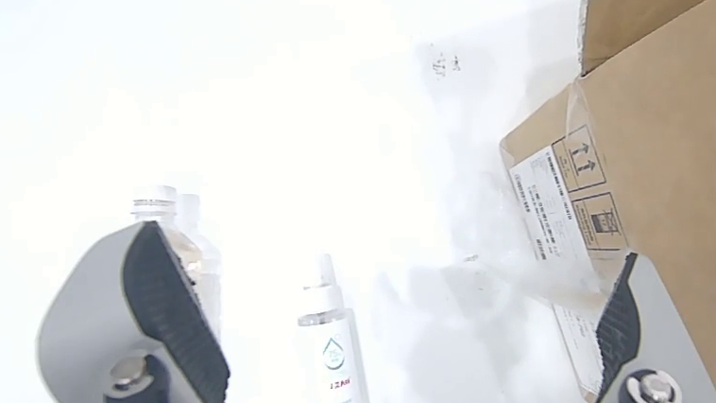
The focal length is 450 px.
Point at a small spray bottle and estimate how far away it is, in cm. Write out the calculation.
Location: (326, 330)
Endpoints: (301, 351), (355, 341)
Size in pixels = sqrt((355 - 301)^2 + (351 - 341)^2) = 55 px
True size ≈ 4.1 cm
Distance from the camera = focal length * true size / size in pixels = 450 * 4.1 / 55 = 33.5 cm
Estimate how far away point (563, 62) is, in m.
0.396
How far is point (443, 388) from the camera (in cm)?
38.6
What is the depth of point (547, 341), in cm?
39.2
